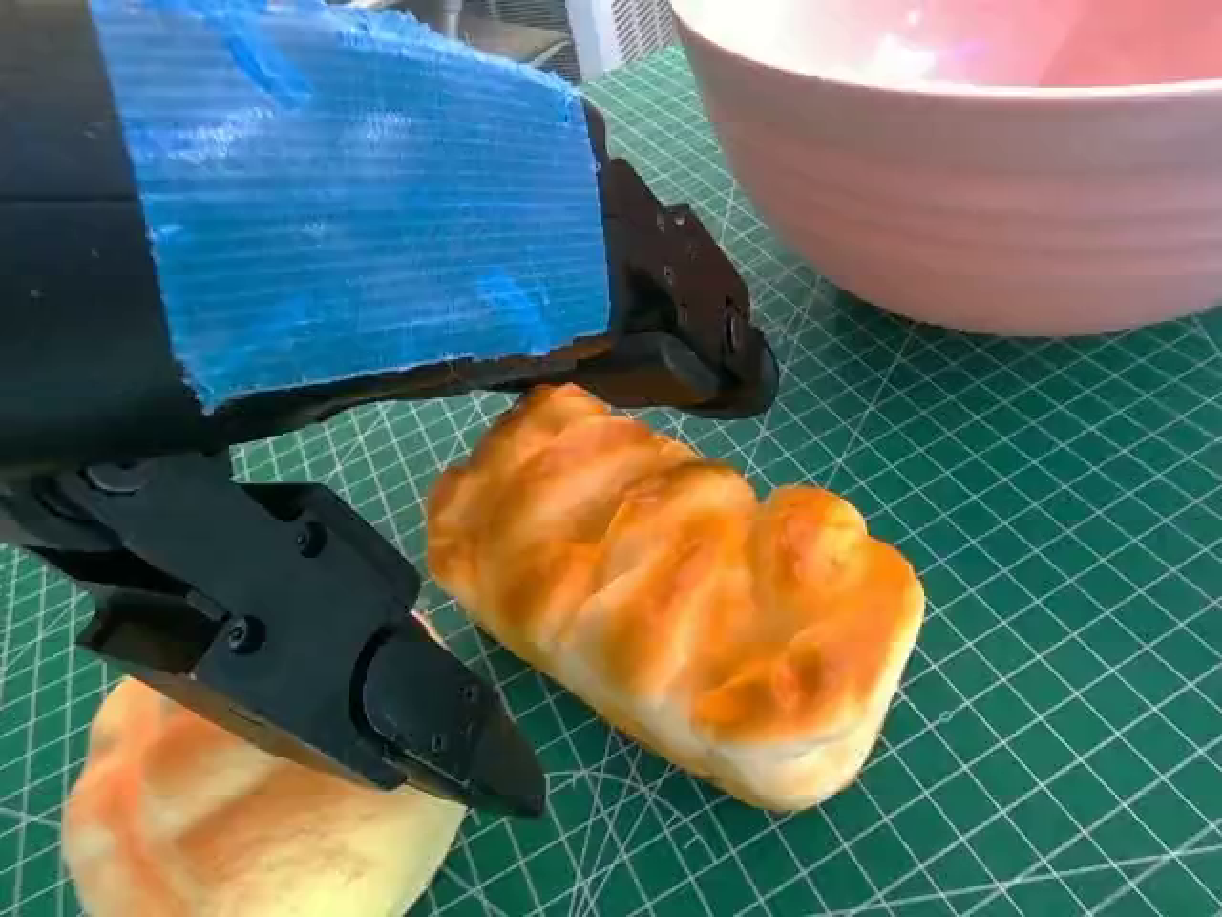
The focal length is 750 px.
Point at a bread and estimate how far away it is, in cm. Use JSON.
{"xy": [739, 631], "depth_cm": 13.5}
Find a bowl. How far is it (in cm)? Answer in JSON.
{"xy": [995, 167], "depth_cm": 13.8}
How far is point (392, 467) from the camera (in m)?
0.237
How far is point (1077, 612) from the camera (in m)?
0.165
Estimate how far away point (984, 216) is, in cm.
14.9
